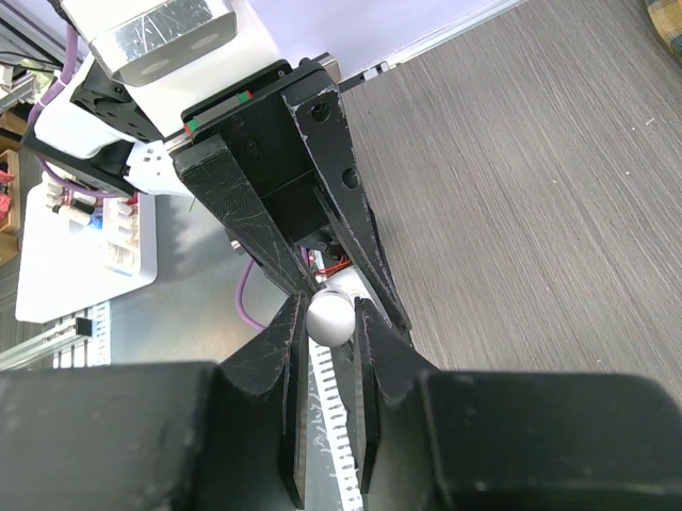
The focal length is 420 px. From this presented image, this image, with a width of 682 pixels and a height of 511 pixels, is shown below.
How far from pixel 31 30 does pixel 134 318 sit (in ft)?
1.338

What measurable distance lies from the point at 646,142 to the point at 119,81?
525mm

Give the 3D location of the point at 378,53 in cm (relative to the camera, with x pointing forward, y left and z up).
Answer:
(68.1, -5.9, 33.0)

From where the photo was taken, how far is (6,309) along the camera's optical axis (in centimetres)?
79.3

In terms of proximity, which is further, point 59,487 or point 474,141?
point 474,141

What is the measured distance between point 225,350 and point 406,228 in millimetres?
298

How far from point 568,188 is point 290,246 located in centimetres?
40.6

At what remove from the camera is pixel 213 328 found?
1.951 feet

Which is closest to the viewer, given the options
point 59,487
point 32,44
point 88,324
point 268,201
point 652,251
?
point 59,487

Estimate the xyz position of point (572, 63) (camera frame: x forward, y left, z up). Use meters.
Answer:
(0.513, -0.286, 0.238)

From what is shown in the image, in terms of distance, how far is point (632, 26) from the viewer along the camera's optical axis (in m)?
0.500

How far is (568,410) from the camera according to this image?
0.036 meters

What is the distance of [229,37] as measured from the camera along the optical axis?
0.475 ft

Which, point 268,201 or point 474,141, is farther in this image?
point 474,141

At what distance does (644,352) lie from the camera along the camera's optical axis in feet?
1.310

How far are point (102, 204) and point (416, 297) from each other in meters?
0.563

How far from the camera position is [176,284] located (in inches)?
25.36

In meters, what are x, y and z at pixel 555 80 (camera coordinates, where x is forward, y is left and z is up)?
(0.515, -0.266, 0.218)

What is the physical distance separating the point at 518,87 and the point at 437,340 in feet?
1.108

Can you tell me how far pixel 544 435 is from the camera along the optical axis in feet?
0.114

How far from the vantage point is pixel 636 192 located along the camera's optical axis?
0.444m

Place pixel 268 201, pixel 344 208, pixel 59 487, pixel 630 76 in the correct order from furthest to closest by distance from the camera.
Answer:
pixel 630 76 → pixel 268 201 → pixel 344 208 → pixel 59 487

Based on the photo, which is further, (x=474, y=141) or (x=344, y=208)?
(x=474, y=141)
